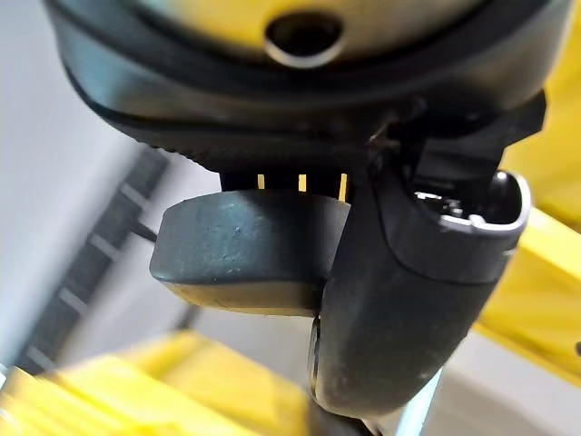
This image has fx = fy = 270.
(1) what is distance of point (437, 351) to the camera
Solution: About 0.070 metres
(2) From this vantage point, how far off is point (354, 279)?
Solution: About 0.068 metres
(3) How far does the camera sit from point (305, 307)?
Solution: About 0.092 metres
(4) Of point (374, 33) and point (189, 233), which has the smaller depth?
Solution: Point (374, 33)
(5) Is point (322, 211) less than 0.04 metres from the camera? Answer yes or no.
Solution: No
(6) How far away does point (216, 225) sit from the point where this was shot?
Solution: About 0.094 metres
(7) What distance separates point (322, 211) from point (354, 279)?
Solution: About 0.029 metres
